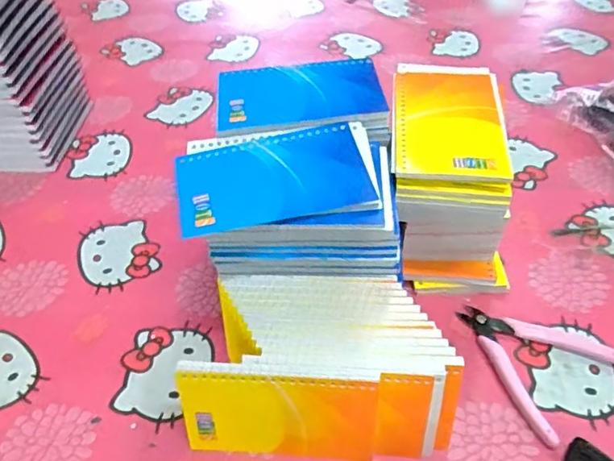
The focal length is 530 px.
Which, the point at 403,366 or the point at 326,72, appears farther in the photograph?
the point at 326,72

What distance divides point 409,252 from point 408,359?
0.12 meters

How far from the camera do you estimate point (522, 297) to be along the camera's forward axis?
466 mm

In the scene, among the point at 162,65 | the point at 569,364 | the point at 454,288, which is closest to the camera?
the point at 569,364

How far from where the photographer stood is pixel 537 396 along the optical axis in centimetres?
40.6

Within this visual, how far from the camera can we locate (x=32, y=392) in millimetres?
420

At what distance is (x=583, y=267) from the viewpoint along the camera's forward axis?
48.8 cm

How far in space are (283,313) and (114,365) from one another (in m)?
0.16

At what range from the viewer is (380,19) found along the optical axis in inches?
32.66

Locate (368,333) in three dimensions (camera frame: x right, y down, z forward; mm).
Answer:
(42, 70, 361)

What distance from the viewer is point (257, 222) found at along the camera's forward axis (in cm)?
35.2

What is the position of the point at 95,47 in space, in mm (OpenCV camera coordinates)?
(-310, -268, 782)

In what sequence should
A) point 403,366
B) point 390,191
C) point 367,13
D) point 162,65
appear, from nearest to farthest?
point 403,366 → point 390,191 → point 162,65 → point 367,13

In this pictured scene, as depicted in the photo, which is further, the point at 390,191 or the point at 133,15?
the point at 133,15

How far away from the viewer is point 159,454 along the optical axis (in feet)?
1.26

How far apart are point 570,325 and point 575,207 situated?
146mm

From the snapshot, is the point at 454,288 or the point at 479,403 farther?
the point at 454,288

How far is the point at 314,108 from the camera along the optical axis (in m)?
0.42

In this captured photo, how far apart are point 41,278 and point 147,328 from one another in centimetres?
12.4

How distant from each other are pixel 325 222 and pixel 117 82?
500mm

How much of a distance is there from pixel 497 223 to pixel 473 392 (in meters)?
0.13

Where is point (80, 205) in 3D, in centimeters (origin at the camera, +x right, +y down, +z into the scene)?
(-23.8, -2.6, 55.9)

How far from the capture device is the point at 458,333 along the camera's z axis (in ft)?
1.44
